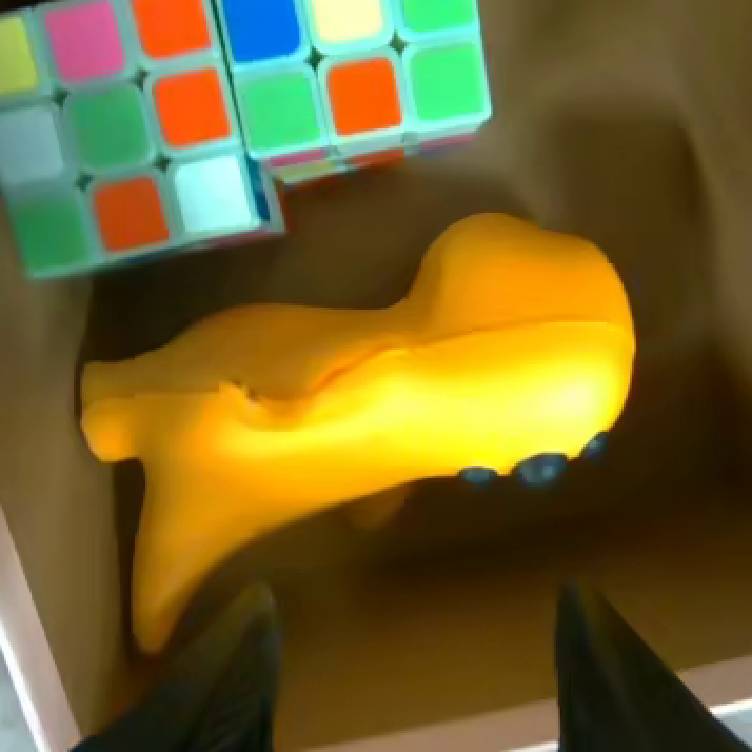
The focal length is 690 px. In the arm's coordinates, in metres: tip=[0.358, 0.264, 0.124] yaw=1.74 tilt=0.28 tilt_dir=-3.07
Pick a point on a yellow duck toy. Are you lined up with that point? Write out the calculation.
Yellow duck toy: at (300, 407)
Going straight down, the gripper lands at: (390, 474)
Offset right in the image ≈ -0.020 m
Offset up in the image ≈ 0.017 m
Image right, in the arm's axes = (cos(yaw), sin(yaw)) = (cos(1.74), sin(1.74)) = (-0.168, 0.986)
Image up, in the arm's axes = (-sin(yaw), cos(yaw)) = (-0.986, -0.168)
Move = offset right × image right + offset up × image up = -0.020 × (-0.168, 0.986) + 0.017 × (-0.986, -0.168) = (-0.013, -0.023) m
Target = tip + move = (0.358, 0.264) + (-0.013, -0.023) = (0.345, 0.241) m
Distance to move = √((-0.013)² + (-0.023)²) = 0.026 m
Lined up (within 0.02 m)? 0.026 ≥ 0.02, so no
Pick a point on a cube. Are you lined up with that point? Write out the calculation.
Cube: at (186, 95)
Going straight down, the gripper lands at: (390, 474)
Offset right in the image ≈ -0.046 m
Offset up in the image ≈ 0.086 m
Image right, in the arm's axes = (cos(yaw), sin(yaw)) = (cos(1.74), sin(1.74)) = (-0.168, 0.986)
Image up, in the arm's axes = (-sin(yaw), cos(yaw)) = (-0.986, -0.168)
Move = offset right × image right + offset up × image up = -0.046 × (-0.168, 0.986) + 0.086 × (-0.986, -0.168) = (-0.077, -0.060) m
Target = tip + move = (0.358, 0.264) + (-0.077, -0.060) = (0.281, 0.204) m
Distance to move = √((-0.077)² + (-0.060)²) = 0.098 m
Lined up (within 0.02 m)? 0.098 ≥ 0.02, so no
